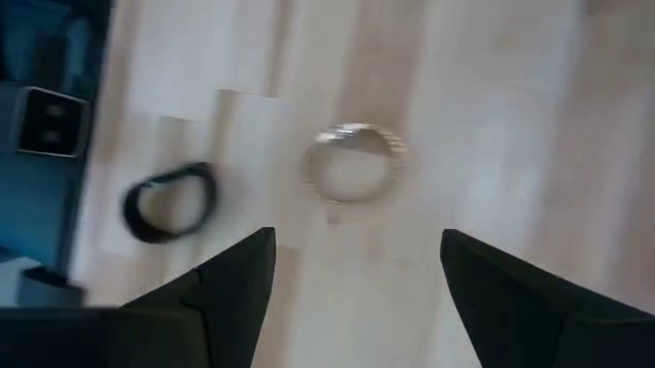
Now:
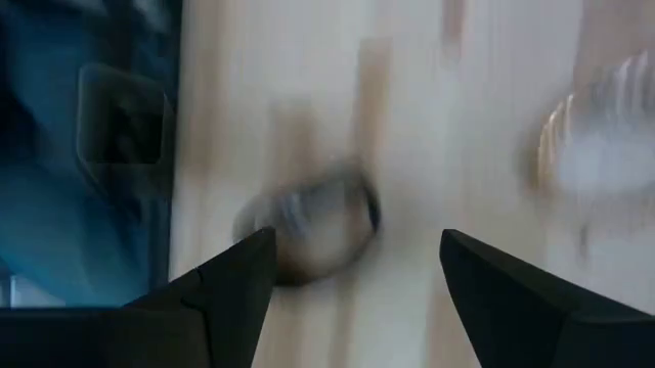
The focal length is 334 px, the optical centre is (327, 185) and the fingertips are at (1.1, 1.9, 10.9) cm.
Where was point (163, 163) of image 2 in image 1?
[78, 151]
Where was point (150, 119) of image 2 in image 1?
[73, 120]
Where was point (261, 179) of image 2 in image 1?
[145, 166]
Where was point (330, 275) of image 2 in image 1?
[188, 232]
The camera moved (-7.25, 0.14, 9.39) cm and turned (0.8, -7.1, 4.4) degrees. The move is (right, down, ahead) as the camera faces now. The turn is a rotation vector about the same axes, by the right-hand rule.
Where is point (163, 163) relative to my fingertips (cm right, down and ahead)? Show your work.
In image 1: (78, 151)
Lens distortion: small, but there's too little parallax to triangulate reliably
Depth ~ 17.6 cm
Right of the camera = (x - centre x) * depth / focal length = (163 - 327) * 17.6 / 334 = -8.6 cm
Down from the camera = (y - centre y) * depth / focal length = (163 - 185) * 17.6 / 334 = -1.2 cm
From the fingertips = (right, down, depth) - fingertips = (-8.6, -1.2, 17.6) - (1.1, 1.9, 10.9) = (-9.7, -3.1, 6.7) cm
If I closed now, would that point be between the fingertips? no
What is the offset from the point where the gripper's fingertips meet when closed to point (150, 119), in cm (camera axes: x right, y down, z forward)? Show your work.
In image 1: (73, 120)
Lens distortion: small, but there's too little parallax to triangulate reliably
Depth ~ 16.9 cm
Right of the camera = (x - centre x) * depth / focal length = (150 - 327) * 16.9 / 334 = -9.0 cm
Down from the camera = (y - centre y) * depth / focal length = (119 - 185) * 16.9 / 334 = -3.3 cm
From the fingertips = (right, down, depth) - fingertips = (-9.0, -3.3, 16.9) - (1.1, 1.9, 10.9) = (-10.1, -5.2, 6.0) cm
If I closed now, would that point be between the fingertips? no
